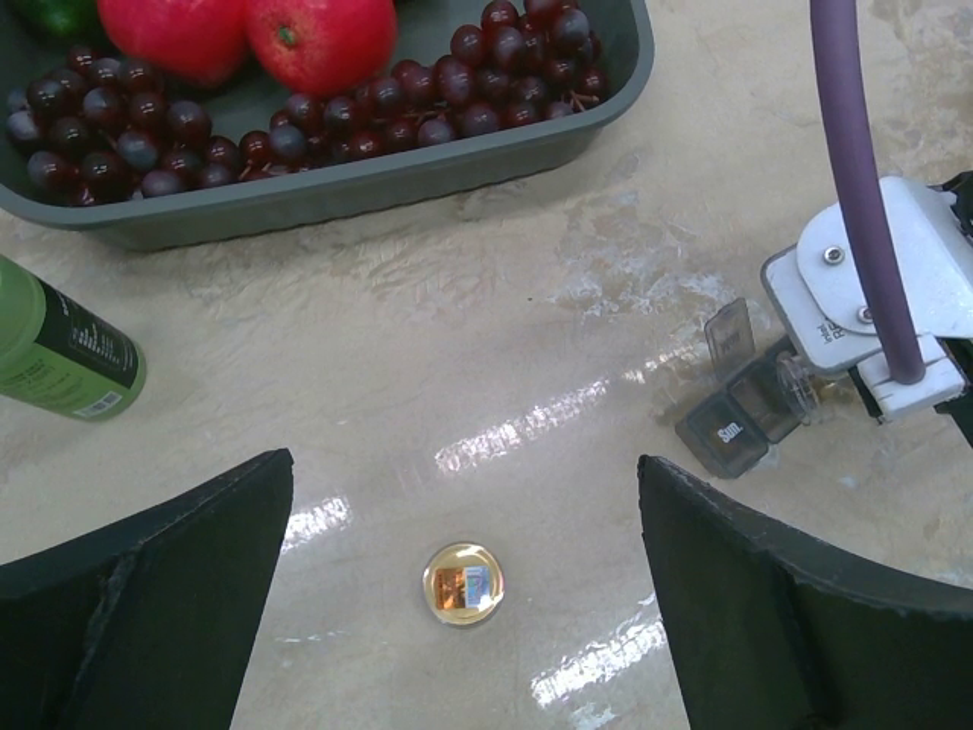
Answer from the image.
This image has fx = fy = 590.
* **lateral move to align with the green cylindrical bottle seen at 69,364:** left 0.17 meters
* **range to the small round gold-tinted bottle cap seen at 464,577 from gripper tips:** 0.15 meters
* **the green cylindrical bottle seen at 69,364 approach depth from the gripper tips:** 0.09 meters
